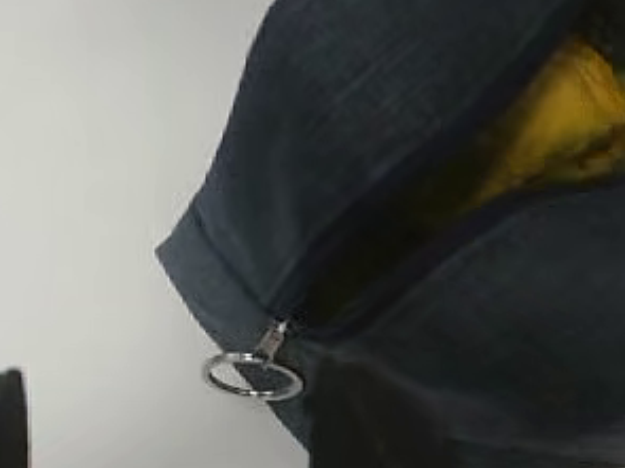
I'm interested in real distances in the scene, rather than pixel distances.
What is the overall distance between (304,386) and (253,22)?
0.189 m

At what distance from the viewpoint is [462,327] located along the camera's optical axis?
21.6 centimetres

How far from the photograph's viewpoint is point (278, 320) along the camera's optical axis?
280mm

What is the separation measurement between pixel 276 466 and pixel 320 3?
18.1 centimetres

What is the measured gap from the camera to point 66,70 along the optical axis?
0.426 meters

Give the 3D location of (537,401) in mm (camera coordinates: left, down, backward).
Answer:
(-45, 34, -220)

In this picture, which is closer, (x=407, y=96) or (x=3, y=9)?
(x=407, y=96)

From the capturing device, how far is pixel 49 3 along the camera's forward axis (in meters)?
0.440

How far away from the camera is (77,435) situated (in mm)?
360

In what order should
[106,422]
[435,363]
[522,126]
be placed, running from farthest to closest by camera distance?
[106,422], [522,126], [435,363]

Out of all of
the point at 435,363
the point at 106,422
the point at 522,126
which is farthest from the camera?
the point at 106,422

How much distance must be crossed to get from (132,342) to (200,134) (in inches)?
3.65

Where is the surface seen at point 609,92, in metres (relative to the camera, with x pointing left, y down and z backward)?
(-0.078, -0.038, -0.292)

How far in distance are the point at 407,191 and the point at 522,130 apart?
0.059 meters

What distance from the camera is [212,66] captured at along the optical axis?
0.433 metres

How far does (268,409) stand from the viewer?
371 mm

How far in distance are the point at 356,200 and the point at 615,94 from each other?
0.102m

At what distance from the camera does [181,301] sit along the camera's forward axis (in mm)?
386

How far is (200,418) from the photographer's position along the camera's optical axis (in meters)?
0.367

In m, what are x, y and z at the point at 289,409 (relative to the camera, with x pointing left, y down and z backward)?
(0.008, 0.059, -0.350)

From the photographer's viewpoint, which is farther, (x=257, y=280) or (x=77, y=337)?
(x=77, y=337)

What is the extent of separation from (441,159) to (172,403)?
17.7cm
